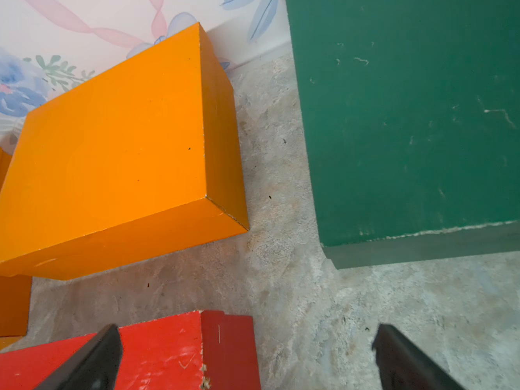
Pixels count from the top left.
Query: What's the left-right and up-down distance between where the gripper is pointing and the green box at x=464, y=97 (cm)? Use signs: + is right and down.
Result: (15.4, -5.8)
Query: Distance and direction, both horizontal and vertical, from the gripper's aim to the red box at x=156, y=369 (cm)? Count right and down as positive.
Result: (-7.5, 11.3)
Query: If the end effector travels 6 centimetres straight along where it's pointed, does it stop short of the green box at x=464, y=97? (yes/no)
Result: yes
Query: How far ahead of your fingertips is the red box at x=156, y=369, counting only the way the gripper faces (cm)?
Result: 5.7
